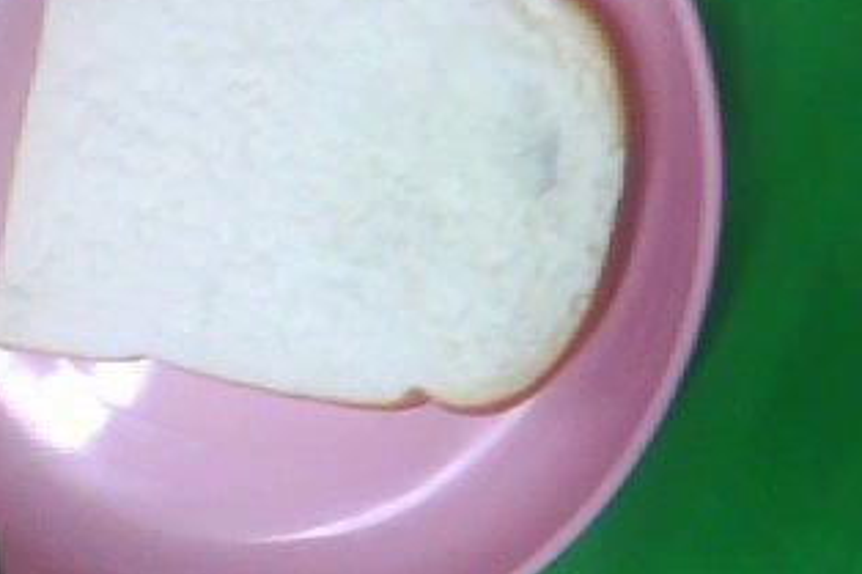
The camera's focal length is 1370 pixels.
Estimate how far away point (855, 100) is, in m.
0.309
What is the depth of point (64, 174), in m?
0.290
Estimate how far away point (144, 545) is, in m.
0.311
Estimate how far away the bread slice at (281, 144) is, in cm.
28.9
